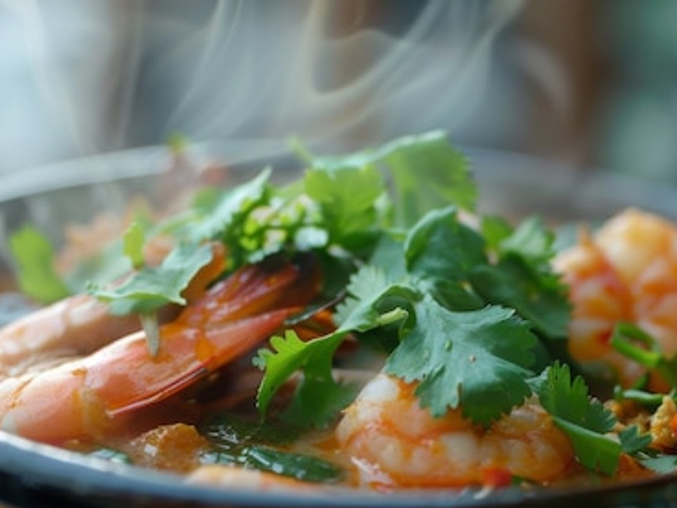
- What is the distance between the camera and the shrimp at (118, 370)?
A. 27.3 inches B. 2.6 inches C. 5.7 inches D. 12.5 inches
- D
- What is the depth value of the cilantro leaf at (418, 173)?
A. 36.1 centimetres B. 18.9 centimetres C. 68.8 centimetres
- A
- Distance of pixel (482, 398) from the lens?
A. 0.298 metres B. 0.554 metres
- A
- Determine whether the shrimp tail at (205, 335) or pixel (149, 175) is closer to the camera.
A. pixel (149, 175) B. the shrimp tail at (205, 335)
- B
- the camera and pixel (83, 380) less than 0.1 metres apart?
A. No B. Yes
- A
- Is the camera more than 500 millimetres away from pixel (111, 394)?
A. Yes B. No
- B
